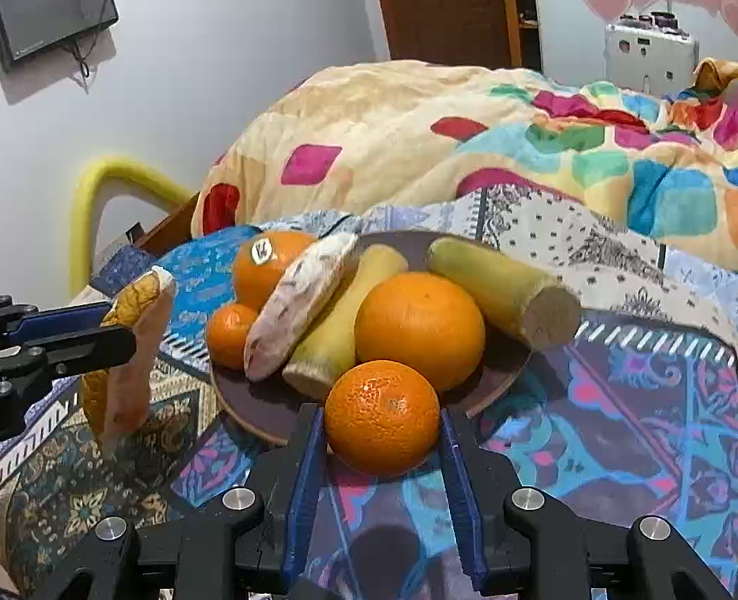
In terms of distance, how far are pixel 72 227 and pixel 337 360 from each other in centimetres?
126.1

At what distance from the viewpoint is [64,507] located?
186 mm

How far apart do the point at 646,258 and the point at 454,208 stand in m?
0.210

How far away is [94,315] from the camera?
0.595ft

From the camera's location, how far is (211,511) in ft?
0.232

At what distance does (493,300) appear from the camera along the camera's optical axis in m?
0.192

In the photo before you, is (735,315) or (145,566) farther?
(735,315)

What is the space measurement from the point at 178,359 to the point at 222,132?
60.43 inches

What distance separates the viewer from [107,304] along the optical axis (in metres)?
0.189

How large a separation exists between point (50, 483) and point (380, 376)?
0.808 feet

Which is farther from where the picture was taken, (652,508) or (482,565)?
(652,508)

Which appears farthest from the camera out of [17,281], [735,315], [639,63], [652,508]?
[639,63]

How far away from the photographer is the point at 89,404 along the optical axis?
174 mm

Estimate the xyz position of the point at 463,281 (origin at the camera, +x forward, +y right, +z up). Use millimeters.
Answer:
(215, 48, 9)

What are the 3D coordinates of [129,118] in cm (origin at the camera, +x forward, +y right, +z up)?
(117.5, -79.4, 60.6)

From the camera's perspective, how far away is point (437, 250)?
248 millimetres

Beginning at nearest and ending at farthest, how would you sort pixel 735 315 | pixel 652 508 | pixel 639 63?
pixel 652 508 < pixel 735 315 < pixel 639 63

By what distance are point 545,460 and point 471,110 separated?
635mm

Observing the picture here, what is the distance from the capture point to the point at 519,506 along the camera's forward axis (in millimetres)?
72

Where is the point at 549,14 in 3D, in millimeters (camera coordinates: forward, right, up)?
(1469, 786, 1275)

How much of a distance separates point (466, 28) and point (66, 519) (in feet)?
8.940

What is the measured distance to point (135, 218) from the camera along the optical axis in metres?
1.283

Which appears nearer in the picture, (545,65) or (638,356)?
(638,356)
